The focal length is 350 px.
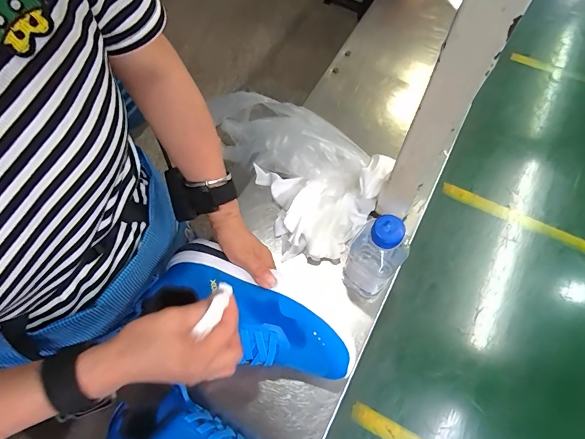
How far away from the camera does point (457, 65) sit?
10.68 inches

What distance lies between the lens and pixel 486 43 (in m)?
0.246

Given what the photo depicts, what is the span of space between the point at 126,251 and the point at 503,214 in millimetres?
539

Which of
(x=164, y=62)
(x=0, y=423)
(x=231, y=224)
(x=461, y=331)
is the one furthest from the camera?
(x=461, y=331)

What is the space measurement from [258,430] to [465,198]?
455 mm

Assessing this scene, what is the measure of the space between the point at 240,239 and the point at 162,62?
0.204 metres

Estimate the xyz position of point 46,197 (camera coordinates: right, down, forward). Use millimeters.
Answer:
(-191, -17, 271)

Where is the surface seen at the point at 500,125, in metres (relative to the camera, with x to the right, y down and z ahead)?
(0.382, -0.172, 0.640)

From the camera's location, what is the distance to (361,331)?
1.507 ft

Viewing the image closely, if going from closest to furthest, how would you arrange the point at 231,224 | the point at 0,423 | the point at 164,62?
the point at 0,423 < the point at 164,62 < the point at 231,224

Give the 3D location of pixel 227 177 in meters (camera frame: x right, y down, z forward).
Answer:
(-0.080, -0.051, 0.426)

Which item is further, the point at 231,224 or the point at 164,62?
the point at 231,224

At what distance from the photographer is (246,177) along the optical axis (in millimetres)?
580

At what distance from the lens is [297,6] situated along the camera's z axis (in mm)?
1975

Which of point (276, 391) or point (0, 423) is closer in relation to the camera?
point (0, 423)

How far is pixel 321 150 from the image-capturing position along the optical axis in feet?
1.613

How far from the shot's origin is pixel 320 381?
43.0 centimetres

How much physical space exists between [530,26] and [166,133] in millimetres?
766

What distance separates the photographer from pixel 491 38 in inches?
9.52

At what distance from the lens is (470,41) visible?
249 millimetres

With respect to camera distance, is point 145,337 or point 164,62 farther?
point 164,62

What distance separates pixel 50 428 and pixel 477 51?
1337 mm

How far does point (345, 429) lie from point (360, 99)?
0.711 metres
